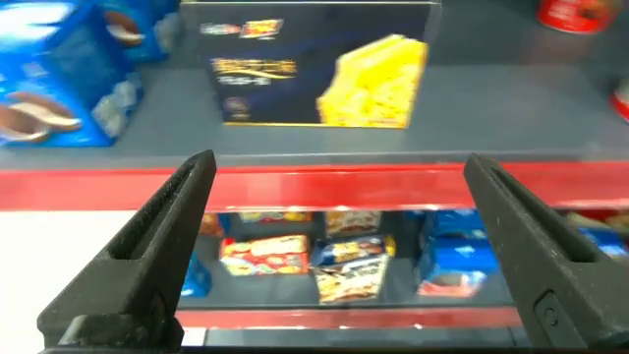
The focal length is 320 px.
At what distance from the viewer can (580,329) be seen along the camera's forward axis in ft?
0.225

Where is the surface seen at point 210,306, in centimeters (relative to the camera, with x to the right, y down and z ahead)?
(-18.1, 22.2, 57.0)

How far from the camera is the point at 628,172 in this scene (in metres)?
0.257

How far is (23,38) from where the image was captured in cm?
21.5

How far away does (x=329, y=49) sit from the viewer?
0.215m

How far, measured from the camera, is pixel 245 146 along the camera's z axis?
0.263 meters

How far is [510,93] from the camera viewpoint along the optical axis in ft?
0.979

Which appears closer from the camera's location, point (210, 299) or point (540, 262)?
point (540, 262)

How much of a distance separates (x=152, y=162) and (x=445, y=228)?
1.446 ft

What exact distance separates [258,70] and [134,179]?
0.135 metres

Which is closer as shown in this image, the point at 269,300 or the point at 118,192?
the point at 118,192

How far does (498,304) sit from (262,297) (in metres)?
0.415

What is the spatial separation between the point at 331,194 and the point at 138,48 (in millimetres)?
267

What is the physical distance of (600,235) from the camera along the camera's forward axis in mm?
506

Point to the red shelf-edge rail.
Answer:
[314, 187]

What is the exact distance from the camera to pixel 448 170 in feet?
0.835

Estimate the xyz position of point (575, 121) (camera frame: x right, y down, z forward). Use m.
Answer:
(0.226, -0.051, 0.274)

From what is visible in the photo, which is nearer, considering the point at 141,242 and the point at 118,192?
the point at 141,242
